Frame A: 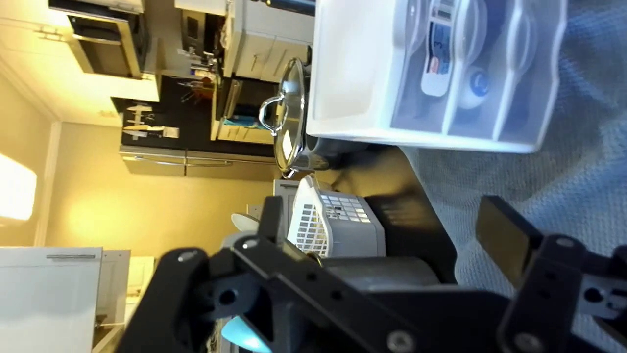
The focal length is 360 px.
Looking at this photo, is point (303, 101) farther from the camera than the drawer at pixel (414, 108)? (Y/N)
Y
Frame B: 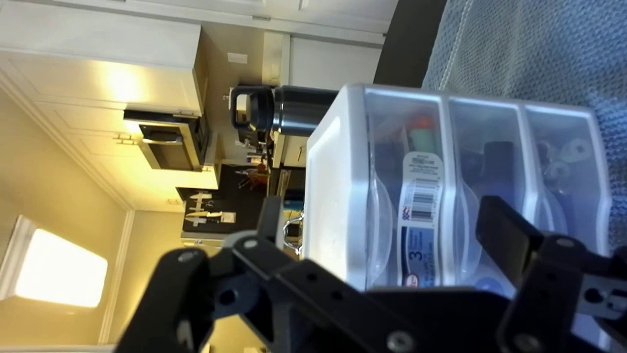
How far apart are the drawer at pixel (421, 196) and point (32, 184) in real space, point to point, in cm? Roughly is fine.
278 cm
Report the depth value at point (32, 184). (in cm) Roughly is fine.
228 cm
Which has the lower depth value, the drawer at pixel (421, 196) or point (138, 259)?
the drawer at pixel (421, 196)
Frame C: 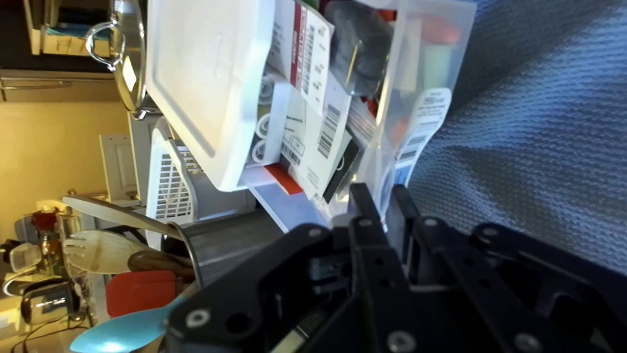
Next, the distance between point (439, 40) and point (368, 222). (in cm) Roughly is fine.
10 cm
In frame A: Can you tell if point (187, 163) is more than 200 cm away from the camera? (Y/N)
Y
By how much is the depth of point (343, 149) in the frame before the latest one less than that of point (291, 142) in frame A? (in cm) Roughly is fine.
55 cm
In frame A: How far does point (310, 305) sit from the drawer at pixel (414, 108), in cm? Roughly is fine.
23 cm
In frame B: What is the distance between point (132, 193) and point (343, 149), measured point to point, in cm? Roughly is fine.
344 cm
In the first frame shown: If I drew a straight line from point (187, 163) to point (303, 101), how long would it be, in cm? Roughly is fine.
265 cm
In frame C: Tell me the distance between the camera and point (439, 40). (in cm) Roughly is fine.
17 cm
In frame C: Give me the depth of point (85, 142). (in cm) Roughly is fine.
295 cm
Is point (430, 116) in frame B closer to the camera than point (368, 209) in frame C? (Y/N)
N
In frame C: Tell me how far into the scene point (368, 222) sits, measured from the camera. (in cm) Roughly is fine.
13 cm
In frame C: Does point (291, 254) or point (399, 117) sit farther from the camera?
point (399, 117)
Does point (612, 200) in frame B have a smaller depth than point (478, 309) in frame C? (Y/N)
N
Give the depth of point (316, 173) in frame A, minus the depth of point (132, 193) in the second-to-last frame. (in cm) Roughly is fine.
-232 cm
